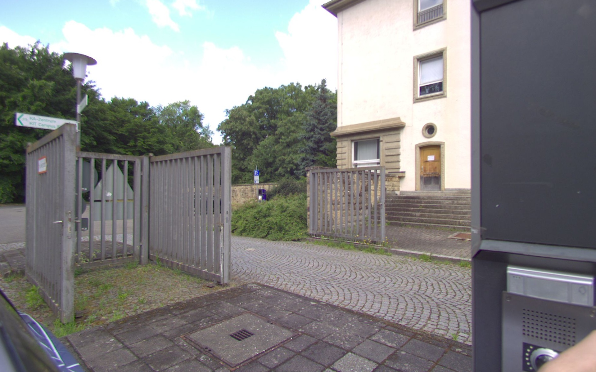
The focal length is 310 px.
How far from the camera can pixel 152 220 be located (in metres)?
6.53

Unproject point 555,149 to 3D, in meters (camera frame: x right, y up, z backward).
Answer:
(9.76, 1.27, -11.53)

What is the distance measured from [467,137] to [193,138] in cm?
6315

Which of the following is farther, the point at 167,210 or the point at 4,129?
the point at 4,129

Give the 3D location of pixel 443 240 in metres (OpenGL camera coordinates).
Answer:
(4.46, -1.59, -9.20)

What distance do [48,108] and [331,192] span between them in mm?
41527

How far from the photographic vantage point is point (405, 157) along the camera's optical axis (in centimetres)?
1537

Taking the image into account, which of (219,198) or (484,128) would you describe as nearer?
(219,198)

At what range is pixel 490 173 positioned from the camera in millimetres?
12899

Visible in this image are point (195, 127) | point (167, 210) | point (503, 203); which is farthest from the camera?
point (195, 127)

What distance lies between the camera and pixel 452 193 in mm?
13463

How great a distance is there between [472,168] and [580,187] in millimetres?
3504

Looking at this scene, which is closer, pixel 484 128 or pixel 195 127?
pixel 484 128

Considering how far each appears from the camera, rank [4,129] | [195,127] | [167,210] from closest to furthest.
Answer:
[167,210] < [4,129] < [195,127]

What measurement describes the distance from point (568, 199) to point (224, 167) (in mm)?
11135

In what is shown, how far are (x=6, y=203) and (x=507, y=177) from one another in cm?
4685

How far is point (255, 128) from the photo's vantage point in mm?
49046

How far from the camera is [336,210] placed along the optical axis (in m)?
9.73

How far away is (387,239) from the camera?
8.72 m

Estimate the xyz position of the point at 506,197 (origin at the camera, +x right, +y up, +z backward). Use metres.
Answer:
(7.59, -0.42, -11.03)

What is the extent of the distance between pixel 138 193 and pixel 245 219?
20.4 feet

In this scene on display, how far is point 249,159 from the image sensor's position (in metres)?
48.6

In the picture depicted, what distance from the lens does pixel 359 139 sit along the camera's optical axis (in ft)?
56.5
